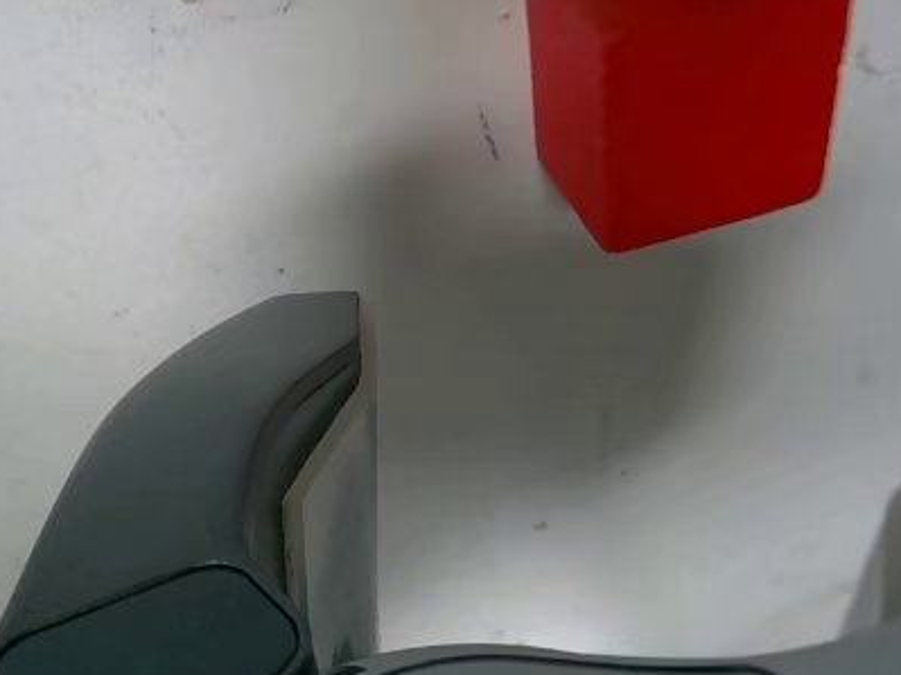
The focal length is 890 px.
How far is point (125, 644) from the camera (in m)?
0.07
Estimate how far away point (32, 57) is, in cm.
15.3
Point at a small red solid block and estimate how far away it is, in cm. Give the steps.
Pixel: (683, 68)
Edge pixels: (536, 98), (837, 76)
Apparent size = sqrt((837 - 536)**2 + (98 - 76)**2) = 302 px
Actual size ~ 4.9 cm
Distance = focal length * actual size / apparent size = 890 * 4.9 / 302 = 14.4 cm
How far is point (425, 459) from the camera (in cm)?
23.0
